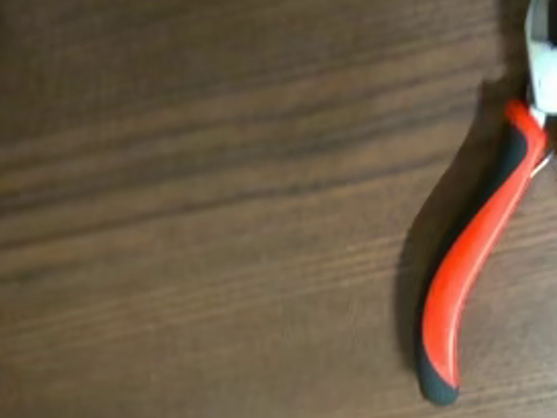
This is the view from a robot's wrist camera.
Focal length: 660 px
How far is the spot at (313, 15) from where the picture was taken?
16.6 cm
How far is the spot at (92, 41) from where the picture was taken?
18.0 cm
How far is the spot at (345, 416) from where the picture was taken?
19.2 cm
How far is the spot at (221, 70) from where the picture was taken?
17.4 cm
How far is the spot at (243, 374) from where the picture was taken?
19.5 cm
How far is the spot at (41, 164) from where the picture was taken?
19.2 cm
